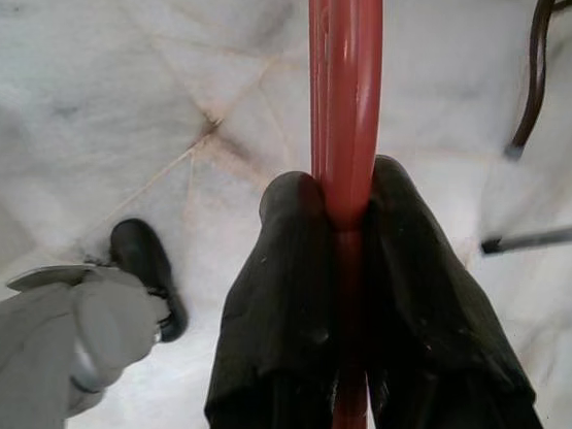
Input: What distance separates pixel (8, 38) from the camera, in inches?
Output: Close to 21.8 in.
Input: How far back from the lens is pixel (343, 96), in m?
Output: It's roughly 0.067 m from the lens.
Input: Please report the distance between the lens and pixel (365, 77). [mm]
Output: I'd estimate 66 mm.
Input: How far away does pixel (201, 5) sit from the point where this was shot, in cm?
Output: 59.0 cm from the camera.
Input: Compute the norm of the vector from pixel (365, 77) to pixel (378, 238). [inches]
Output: I get 1.0 in.
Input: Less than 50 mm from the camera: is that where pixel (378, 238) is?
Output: No.
